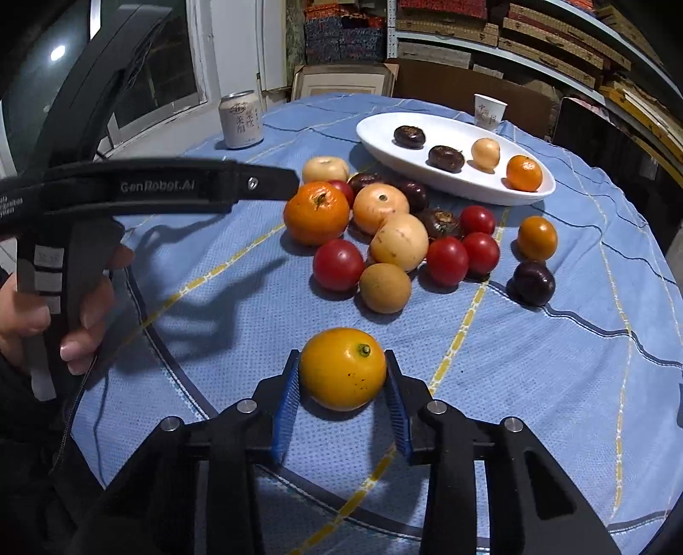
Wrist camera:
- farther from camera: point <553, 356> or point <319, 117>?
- point <319, 117>
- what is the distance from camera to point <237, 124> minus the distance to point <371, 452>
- 20.9 cm
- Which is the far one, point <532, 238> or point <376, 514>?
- point <532, 238>
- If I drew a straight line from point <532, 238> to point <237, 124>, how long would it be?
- 39.2 cm
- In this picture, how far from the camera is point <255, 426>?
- 6.9 cm
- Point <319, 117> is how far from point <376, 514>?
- 55.9 cm
